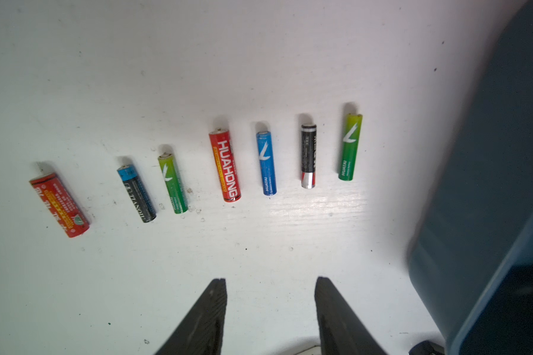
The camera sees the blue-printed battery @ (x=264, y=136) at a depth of 131 millimetres.
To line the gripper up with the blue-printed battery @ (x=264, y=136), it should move 6 millimetres to the left and 50 millimetres up.
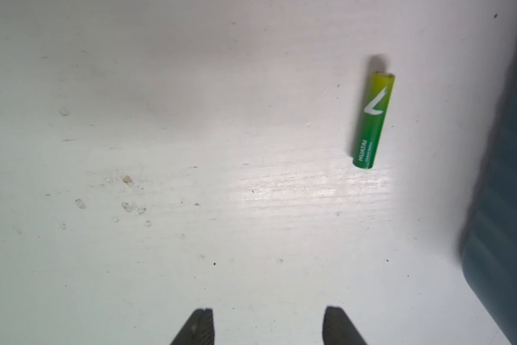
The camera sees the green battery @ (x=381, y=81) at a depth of 120 millimetres.
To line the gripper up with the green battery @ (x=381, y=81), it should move 47 millimetres to the right and 64 millimetres up.
